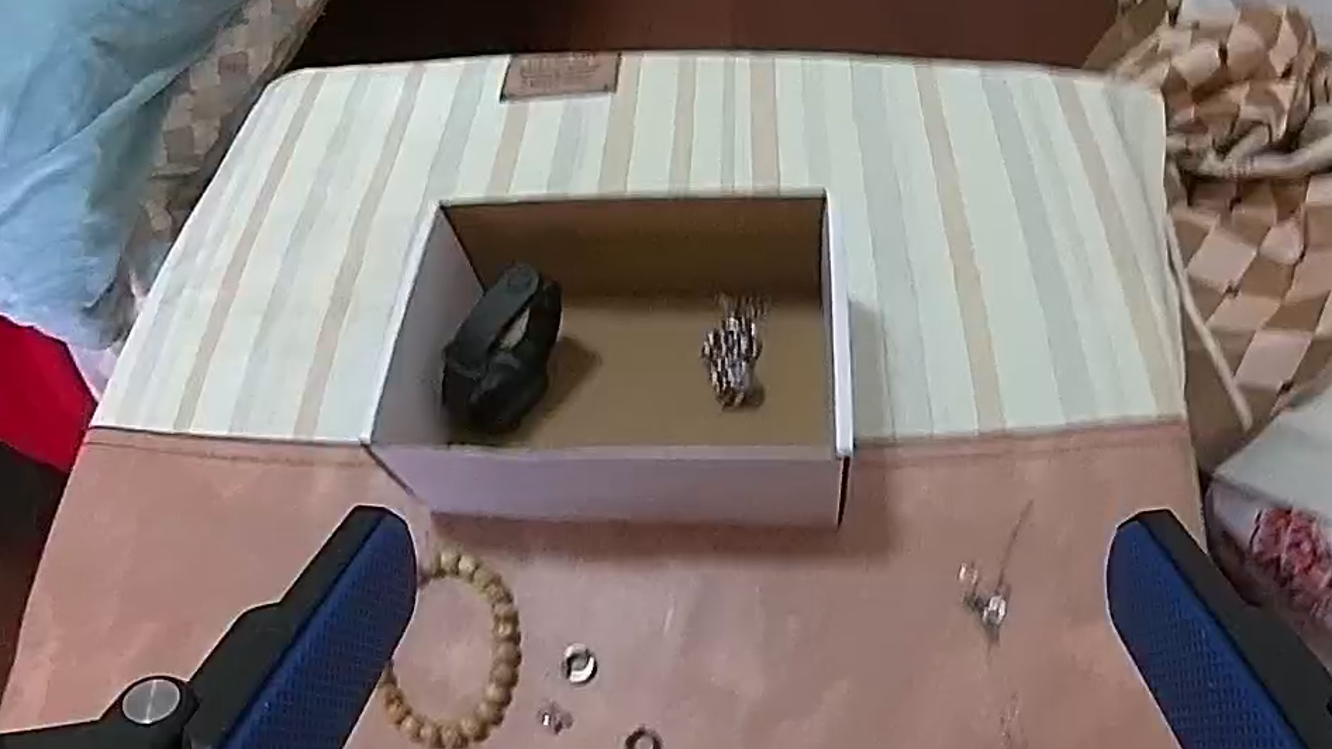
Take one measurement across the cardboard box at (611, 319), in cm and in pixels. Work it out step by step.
Real span ≈ 13.5 cm
Edge pixels: (611, 197), (611, 520)
Span in pixels = 520 − 197 = 323 px
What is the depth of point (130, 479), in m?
0.36
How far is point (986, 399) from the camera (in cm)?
37.6
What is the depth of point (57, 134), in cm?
40.4
